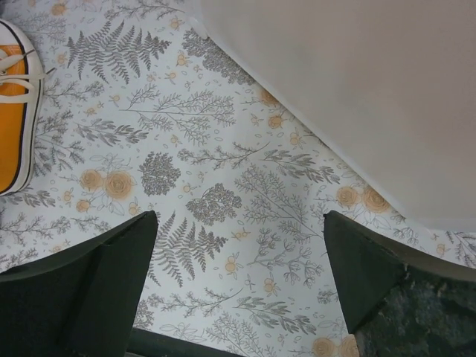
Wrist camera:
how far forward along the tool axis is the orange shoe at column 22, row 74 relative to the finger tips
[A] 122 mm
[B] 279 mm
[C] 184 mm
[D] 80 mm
B
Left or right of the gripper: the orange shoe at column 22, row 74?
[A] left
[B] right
A
